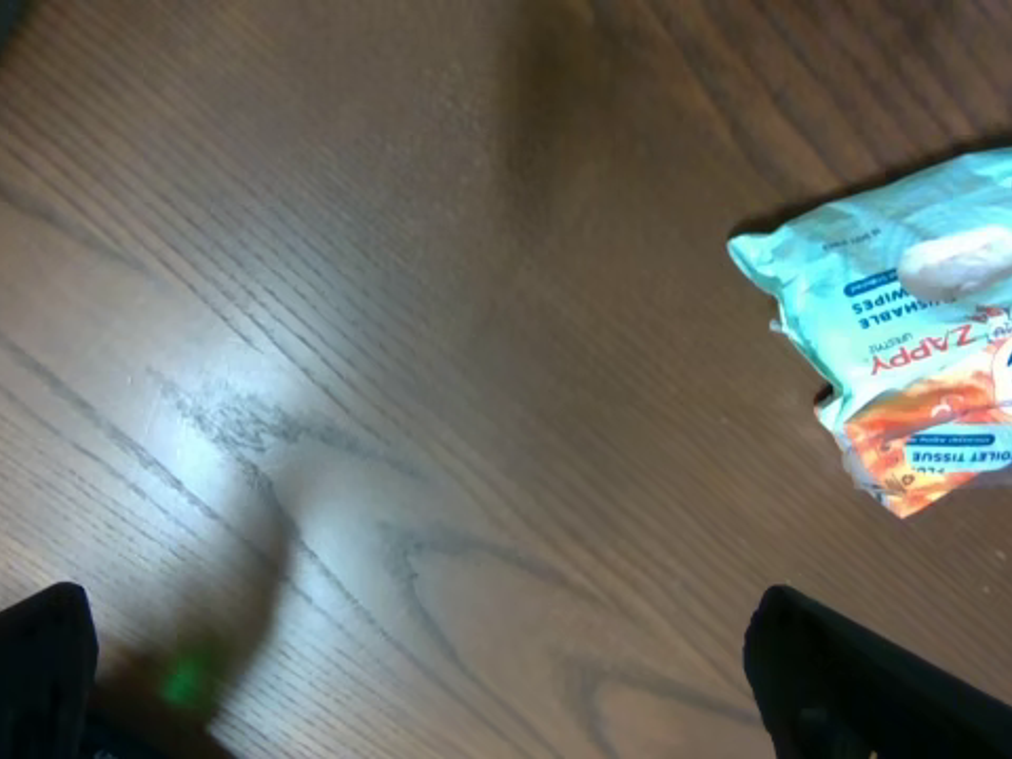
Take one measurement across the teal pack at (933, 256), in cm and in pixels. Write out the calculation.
Actual span ≈ 6.8 cm
Edge pixels: (904, 180), (971, 353)
Span in pixels = √((971 − 904)² + (353 − 180)²) = 186 px
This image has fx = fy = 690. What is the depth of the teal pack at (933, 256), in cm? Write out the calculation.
Depth = focal length × actual span / span in pixels = 690 × 6.8 / 186 = 25.2 cm
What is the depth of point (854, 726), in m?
0.073
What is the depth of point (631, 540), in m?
0.311
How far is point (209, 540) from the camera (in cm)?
31.7
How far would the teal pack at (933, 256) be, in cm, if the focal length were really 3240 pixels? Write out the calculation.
Depth = focal length × actual span / span in pixels = 3240 × 6.8 / 186 = 118.5 cm
